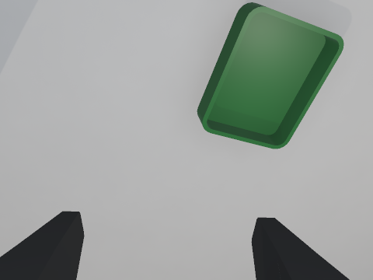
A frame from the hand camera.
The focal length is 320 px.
<question>Taking the tray at 266,76 as the reference, how far behind it is pixel 185,197 in depth? No need to be exact. Say it as you would aloud.</question>
<answer>Sixty-three millimetres</answer>
<question>Depth-wise, which is further back, pixel 235,66 or pixel 239,220?</question>
<answer>Pixel 239,220</answer>
<question>What's the z-distance of pixel 204,110 from the camera? No need to be exact. Say it as you would aloud.</question>
<answer>Two hundred ninety-four millimetres</answer>
<question>Can you tell me whether pixel 261,135 or pixel 370,185 is closer to the camera?</question>
<answer>Pixel 261,135</answer>
